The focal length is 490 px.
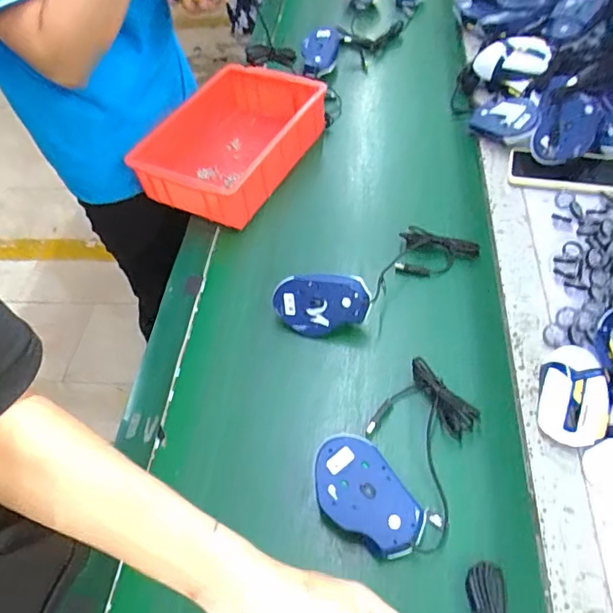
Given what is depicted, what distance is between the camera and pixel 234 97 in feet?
3.015

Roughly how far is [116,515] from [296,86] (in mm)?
734

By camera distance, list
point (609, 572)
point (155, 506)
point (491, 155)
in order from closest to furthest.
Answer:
1. point (155, 506)
2. point (609, 572)
3. point (491, 155)

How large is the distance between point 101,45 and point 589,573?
761mm

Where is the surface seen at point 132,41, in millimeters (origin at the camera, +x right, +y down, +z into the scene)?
(-253, -386, 721)

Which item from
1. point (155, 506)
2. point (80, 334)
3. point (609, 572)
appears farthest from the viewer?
point (80, 334)

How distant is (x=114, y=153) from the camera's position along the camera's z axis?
0.724 meters

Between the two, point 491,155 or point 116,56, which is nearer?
point 116,56

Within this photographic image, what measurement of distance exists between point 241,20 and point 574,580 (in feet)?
5.101

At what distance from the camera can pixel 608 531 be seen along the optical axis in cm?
46.0

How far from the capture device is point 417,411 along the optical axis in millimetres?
547

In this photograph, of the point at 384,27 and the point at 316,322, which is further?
the point at 384,27

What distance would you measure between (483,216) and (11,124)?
2.448m

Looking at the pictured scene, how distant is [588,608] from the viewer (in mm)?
429

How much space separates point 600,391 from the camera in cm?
51.5

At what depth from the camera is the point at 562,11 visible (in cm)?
80.1

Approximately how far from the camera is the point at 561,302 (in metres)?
0.601

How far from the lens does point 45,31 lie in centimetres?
58.4

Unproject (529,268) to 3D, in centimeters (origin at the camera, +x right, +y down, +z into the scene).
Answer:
(28.9, -4.9, 64.1)

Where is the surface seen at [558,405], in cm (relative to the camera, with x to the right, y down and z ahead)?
(26.1, 10.2, 51.3)

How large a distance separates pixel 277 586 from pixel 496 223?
0.566 metres

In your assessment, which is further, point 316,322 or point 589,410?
point 316,322

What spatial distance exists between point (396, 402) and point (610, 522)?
22.6 cm
